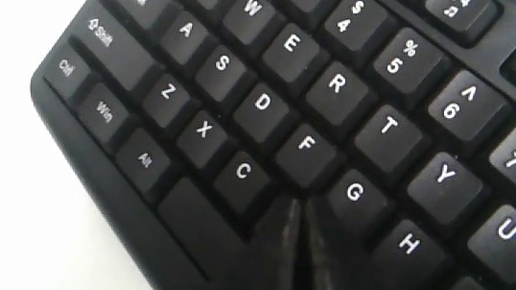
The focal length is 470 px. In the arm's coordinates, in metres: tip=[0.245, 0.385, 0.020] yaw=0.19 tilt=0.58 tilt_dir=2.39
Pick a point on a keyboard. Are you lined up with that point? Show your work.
Keyboard: pixel (388, 68)
Spot straight below the gripper: (315, 250)
Error right in the image: about 0.020 m
Error up in the image: about 0.049 m
Image right, in the arm's axes = (cos(yaw), sin(yaw)) = (cos(0.19), sin(0.19)) = (0.982, 0.189)
Image up, in the arm's axes = (-sin(yaw), cos(yaw)) = (-0.189, 0.982)
Move = error right * image right + error up * image up = 0.020 * (0.982, 0.189) + 0.049 * (-0.189, 0.982) = (0.010, 0.052) m
Goal = tip + move = (0.245, 0.385) + (0.010, 0.052) = (0.255, 0.437) m
Distance to move = sqrt(0.010^2 + 0.052^2) = 0.053 m
Lined up (within 0.02 m)? 0.053 >= 0.02, so no
